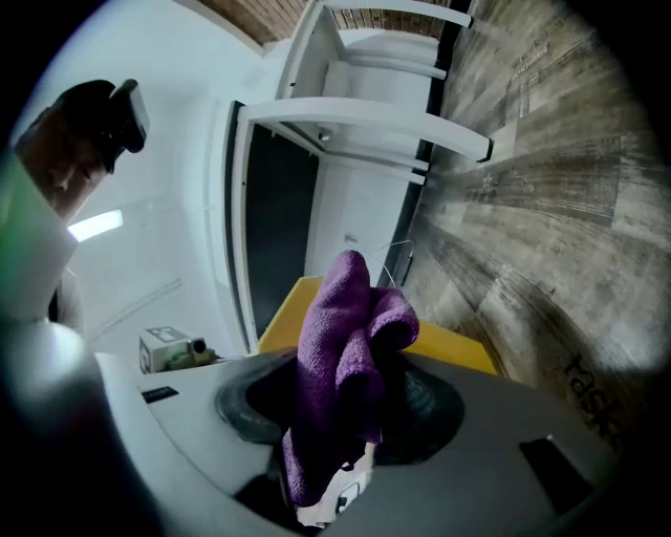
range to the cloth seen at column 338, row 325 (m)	0.10
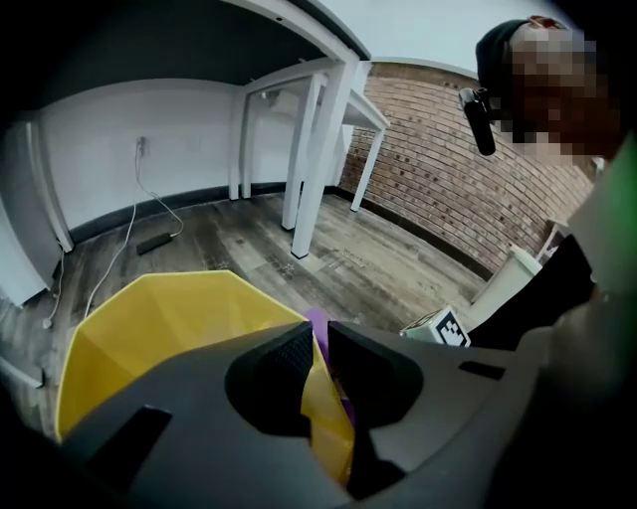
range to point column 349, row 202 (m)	1.47
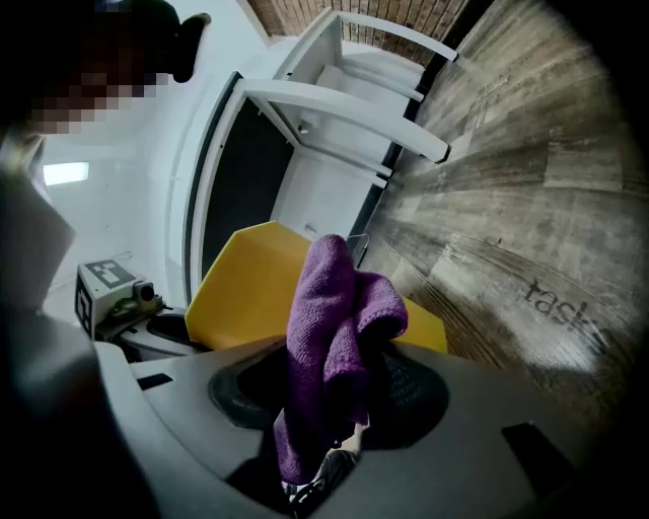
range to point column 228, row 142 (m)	0.43
